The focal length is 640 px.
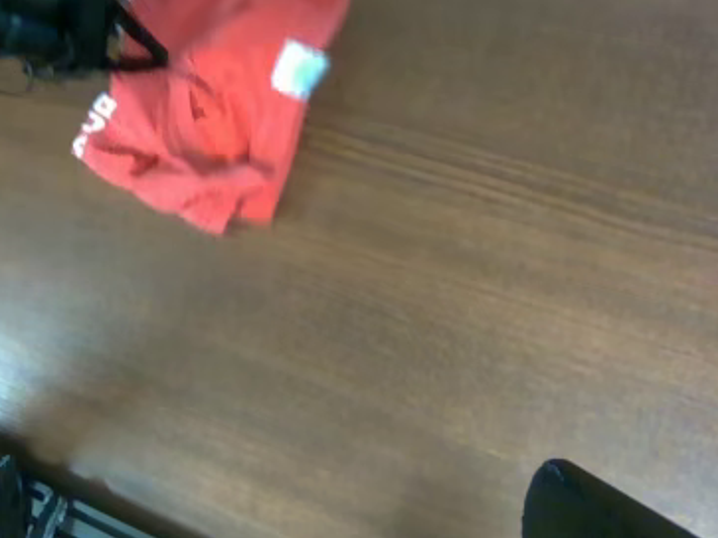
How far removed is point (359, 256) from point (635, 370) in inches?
8.20

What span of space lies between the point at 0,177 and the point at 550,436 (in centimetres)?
52.8

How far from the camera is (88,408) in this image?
523 mm

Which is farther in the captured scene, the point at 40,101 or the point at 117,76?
the point at 40,101

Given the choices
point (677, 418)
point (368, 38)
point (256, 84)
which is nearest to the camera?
point (677, 418)

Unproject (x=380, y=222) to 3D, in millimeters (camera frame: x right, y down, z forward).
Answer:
(15, -37, 511)

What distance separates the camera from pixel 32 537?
484mm

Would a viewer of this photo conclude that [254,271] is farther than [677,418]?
Yes

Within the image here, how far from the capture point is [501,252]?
493 mm

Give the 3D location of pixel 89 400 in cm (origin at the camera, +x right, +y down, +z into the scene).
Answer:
(-22.9, 11.3, 52.4)

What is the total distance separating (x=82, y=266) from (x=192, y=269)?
108 millimetres

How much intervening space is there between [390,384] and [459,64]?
0.846 feet

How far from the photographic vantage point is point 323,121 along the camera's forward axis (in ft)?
1.748

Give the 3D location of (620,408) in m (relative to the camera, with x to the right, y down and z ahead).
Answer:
(0.175, 0.095, 0.464)

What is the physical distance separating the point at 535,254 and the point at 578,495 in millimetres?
417

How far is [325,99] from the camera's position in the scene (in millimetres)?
535

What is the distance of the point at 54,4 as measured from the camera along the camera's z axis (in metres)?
0.437

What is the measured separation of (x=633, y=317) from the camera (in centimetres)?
47.2

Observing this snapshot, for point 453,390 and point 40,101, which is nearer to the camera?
point 453,390

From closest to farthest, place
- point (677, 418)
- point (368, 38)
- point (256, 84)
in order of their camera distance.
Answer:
point (677, 418) → point (256, 84) → point (368, 38)

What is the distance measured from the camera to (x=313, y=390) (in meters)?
0.497

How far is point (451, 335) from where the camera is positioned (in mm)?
489

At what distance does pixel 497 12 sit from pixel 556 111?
3.77 inches
